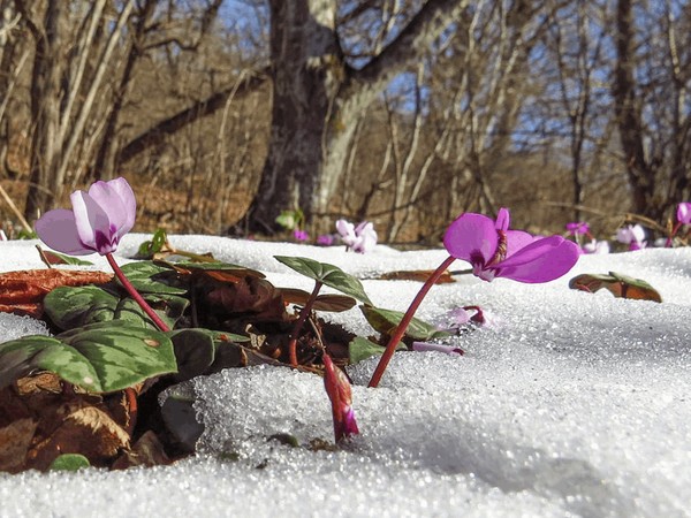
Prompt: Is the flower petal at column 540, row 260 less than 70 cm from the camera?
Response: yes

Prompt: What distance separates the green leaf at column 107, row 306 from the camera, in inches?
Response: roughly 12.0 in

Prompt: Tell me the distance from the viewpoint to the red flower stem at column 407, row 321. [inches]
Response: roughly 11.1 in

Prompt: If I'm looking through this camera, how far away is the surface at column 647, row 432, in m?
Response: roughly 0.246 m

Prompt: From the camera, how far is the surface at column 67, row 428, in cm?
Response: roughly 25.6 cm

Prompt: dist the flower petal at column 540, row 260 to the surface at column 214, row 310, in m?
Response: roughly 0.101 m

